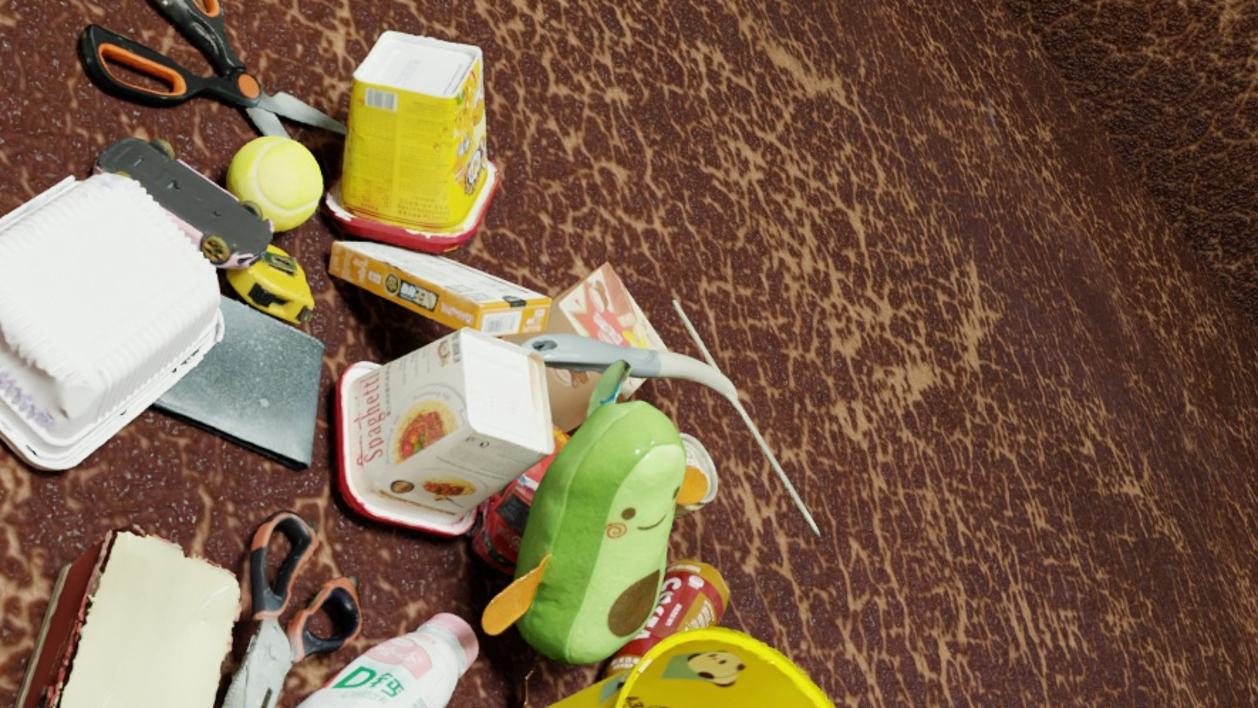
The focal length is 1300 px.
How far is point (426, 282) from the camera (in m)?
0.908
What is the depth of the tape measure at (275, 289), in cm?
87.4
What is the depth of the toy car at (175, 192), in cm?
84.2
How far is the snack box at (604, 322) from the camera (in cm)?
105.2
